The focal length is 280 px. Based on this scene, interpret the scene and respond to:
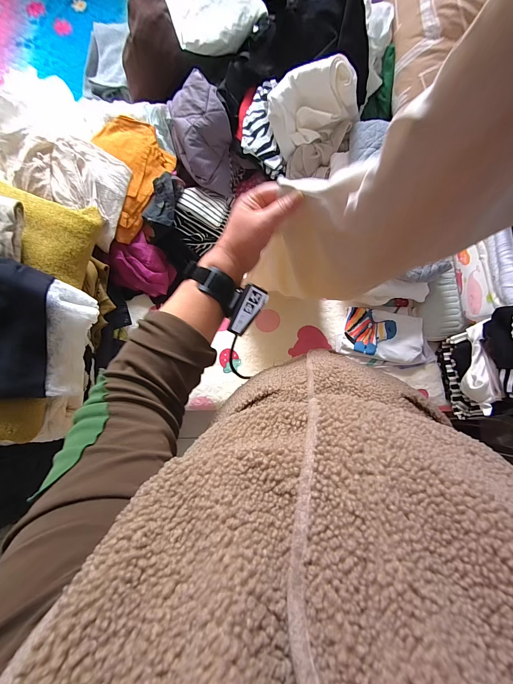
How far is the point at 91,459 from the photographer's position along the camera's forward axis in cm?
21.7

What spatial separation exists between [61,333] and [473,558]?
0.727 meters

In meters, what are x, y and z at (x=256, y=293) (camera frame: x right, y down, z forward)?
(0.002, -0.060, 0.364)

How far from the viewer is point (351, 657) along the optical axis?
0.103m

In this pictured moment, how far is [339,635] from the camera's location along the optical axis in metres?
0.108

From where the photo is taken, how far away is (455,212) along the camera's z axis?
32.4cm

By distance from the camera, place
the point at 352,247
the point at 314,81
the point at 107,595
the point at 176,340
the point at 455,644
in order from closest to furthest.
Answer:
the point at 455,644 → the point at 107,595 → the point at 176,340 → the point at 352,247 → the point at 314,81

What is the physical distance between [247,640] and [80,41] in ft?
5.630

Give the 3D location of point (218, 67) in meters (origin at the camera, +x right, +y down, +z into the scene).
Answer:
(-0.115, -0.857, 0.926)

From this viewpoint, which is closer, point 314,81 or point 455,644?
point 455,644

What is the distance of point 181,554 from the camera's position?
144 millimetres

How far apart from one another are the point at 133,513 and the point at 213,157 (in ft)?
3.101

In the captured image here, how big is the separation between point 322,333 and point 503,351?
0.486m

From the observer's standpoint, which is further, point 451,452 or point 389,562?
point 451,452

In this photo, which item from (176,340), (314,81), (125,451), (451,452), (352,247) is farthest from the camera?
(314,81)

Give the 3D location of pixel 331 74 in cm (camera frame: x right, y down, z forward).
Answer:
(19.7, -68.1, 73.5)

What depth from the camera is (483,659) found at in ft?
0.331

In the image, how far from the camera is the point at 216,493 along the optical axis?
0.154m

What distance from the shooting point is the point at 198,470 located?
0.170 meters

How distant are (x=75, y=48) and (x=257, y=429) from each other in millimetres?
1614

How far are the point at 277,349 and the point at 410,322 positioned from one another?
0.438 meters

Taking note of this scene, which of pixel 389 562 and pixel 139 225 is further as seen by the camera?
pixel 139 225

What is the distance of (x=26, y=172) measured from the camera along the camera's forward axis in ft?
2.579
